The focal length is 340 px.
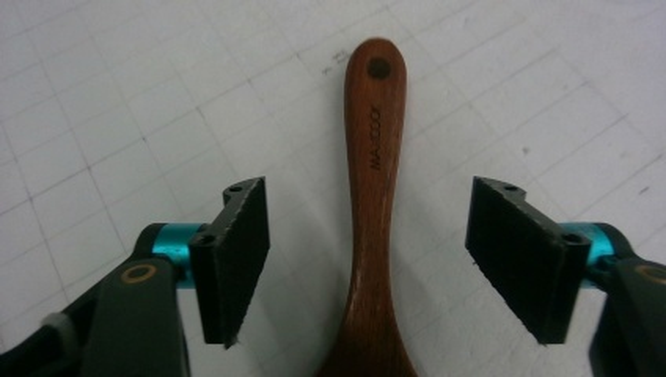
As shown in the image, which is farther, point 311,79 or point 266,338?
point 311,79

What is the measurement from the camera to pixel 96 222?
12.8 centimetres

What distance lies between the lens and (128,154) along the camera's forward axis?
0.14m

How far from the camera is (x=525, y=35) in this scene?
14.9 cm

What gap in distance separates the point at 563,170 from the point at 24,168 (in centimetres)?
21.1

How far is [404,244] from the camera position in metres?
0.12

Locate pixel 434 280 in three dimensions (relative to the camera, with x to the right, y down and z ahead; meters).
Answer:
(0.036, 0.032, 0.119)

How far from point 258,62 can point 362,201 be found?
0.08 m

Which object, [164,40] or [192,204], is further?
[164,40]

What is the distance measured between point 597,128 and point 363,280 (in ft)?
0.37

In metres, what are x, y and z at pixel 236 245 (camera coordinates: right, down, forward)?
(-0.021, 0.013, 0.074)

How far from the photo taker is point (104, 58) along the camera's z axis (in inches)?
5.87

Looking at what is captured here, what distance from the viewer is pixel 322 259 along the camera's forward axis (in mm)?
122

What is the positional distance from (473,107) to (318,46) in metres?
0.07

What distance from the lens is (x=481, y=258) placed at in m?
0.09

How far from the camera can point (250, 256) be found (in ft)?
0.27

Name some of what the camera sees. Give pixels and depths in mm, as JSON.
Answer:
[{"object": "brown handle", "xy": [374, 206], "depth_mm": 117}]
